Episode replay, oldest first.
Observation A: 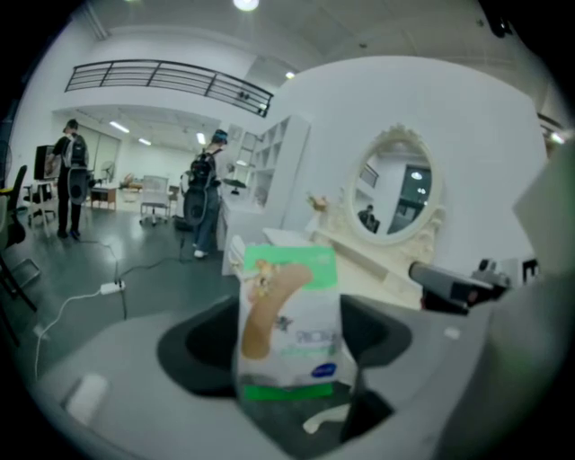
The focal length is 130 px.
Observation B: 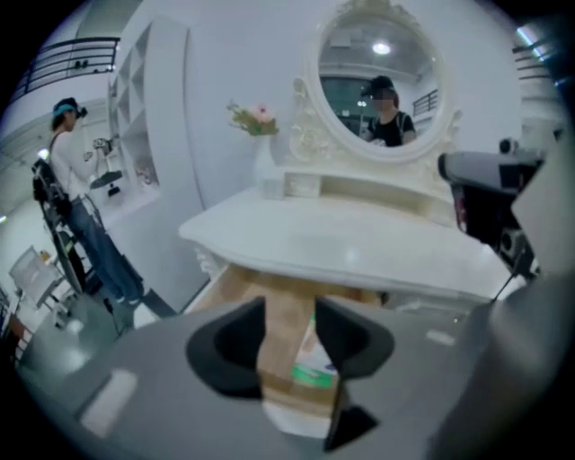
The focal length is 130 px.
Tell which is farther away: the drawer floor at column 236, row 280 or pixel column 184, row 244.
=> pixel column 184, row 244
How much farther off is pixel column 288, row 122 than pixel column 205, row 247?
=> 173mm
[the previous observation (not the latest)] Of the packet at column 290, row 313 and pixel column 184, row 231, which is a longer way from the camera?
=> pixel column 184, row 231
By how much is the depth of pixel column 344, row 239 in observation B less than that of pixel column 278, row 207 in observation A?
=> 1198mm
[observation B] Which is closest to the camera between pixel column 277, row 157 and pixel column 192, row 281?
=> pixel column 277, row 157
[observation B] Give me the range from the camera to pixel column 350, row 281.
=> 187mm
